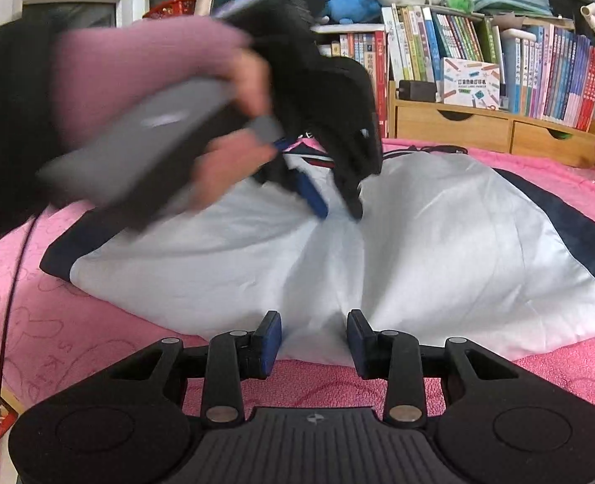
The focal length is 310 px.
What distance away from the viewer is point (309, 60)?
13.0 cm

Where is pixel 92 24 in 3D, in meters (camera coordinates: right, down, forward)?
(-0.588, -0.610, 0.583)

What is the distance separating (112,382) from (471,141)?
0.657 meters

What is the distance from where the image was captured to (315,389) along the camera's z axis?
157 millimetres

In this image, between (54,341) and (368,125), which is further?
(54,341)

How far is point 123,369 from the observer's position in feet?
0.234

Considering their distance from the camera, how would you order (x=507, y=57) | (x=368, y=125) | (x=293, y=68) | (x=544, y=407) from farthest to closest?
1. (x=507, y=57)
2. (x=368, y=125)
3. (x=293, y=68)
4. (x=544, y=407)

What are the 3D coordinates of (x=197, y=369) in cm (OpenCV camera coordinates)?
(-3.0, 3.8, 8.5)

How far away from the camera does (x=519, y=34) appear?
1.369 feet

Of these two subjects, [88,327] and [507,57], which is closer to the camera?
[88,327]

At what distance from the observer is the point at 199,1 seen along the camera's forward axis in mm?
467

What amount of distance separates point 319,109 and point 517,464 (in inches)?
6.54

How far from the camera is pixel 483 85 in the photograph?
49.1 centimetres

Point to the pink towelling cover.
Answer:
(559, 379)

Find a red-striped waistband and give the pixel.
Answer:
[318, 161]

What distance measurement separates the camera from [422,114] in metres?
0.532

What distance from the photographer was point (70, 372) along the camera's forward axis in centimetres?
16.0

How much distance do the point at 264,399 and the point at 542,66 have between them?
0.744 m

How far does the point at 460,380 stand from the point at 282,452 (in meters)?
0.046
